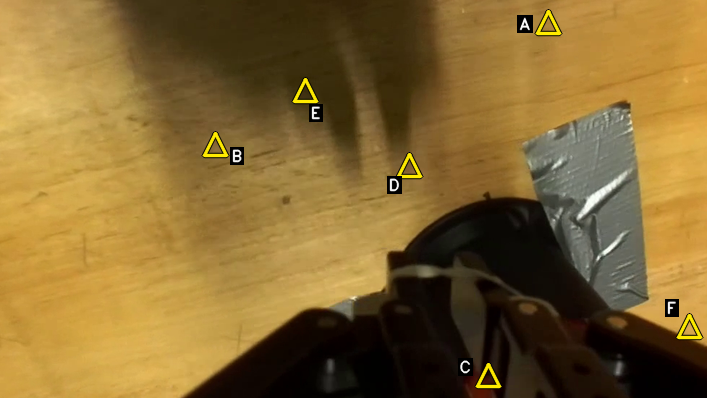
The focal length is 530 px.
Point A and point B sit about 0.141 m from each other.
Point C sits 0.133 m from the camera.
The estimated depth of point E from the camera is 0.211 m.
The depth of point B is 0.216 m.
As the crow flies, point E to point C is 0.129 m.
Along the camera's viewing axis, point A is 0.213 m out.
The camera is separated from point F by 0.312 m.
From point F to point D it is 0.207 m.
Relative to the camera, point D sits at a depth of 0.234 m.
